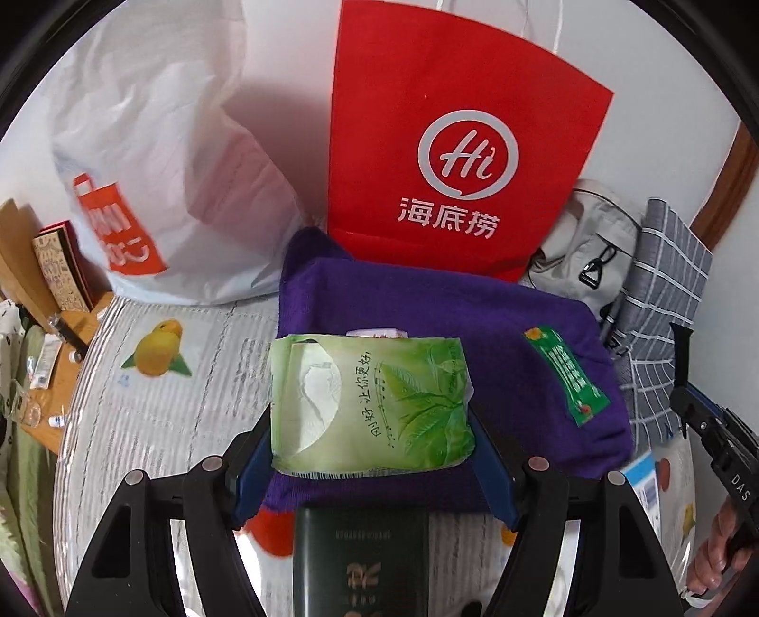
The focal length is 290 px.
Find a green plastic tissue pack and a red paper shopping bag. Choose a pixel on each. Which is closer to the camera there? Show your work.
Green plastic tissue pack: pixel (370, 404), depth ≈ 9.5 cm
Red paper shopping bag: pixel (456, 143), depth ≈ 18.7 cm
Comparison: 9.5 < 18.7
Closer: green plastic tissue pack
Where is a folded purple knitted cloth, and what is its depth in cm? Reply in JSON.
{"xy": [522, 332], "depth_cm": 29.8}
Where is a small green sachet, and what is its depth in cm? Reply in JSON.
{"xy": [567, 375], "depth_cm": 26.3}
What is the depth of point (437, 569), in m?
0.167
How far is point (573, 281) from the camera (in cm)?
29.7
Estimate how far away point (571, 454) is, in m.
0.219
